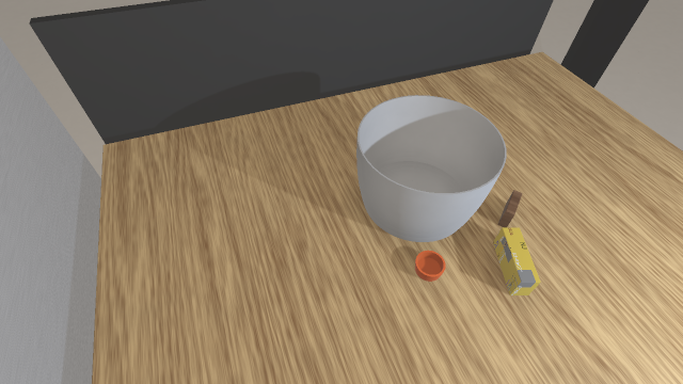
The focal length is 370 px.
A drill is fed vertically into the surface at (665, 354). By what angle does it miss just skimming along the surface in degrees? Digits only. 90
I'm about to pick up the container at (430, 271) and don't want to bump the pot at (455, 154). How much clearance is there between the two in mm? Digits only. 21
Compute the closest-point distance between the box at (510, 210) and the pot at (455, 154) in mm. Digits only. 42
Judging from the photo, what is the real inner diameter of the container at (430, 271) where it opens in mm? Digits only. 38
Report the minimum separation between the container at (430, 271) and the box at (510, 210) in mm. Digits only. 132
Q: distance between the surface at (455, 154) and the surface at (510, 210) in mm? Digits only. 139
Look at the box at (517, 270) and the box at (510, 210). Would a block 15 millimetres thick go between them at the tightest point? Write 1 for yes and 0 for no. 1
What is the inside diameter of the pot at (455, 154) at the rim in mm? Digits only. 212
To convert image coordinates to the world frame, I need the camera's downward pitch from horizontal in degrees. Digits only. 50
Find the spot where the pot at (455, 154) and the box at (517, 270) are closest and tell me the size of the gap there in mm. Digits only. 44
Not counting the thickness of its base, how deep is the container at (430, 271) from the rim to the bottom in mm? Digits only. 14
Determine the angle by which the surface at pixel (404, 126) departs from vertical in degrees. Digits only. 5
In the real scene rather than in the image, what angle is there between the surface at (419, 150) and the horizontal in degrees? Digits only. 78
